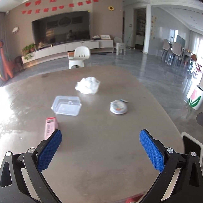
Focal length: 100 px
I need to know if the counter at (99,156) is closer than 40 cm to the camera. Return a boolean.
true

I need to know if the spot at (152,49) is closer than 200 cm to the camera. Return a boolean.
false

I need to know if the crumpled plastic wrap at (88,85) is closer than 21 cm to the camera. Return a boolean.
false

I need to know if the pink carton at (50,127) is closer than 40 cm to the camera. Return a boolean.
true

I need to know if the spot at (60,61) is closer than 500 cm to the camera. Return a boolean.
true

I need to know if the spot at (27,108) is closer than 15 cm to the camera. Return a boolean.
false

